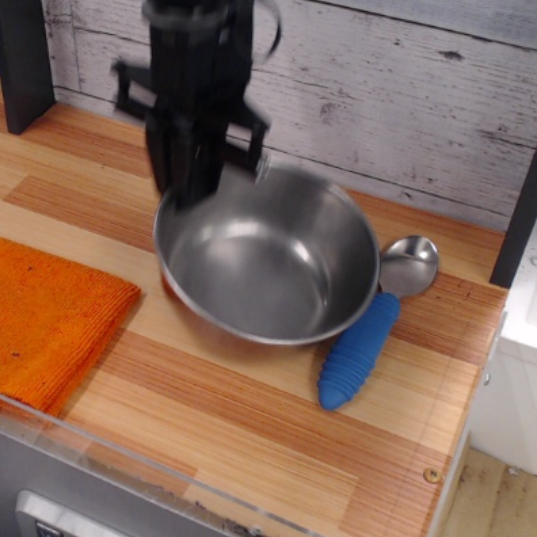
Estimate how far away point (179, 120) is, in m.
0.425
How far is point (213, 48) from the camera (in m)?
0.391
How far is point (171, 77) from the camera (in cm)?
39.9
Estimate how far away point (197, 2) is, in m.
0.368
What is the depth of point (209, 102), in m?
0.402
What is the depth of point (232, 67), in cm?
40.9
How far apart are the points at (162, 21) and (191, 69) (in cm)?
2.8
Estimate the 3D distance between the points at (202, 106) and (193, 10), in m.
0.047
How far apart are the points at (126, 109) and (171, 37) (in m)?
0.072
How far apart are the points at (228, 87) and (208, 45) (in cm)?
3.1
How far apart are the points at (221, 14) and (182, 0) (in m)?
0.019
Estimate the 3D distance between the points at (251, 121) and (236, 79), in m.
0.038
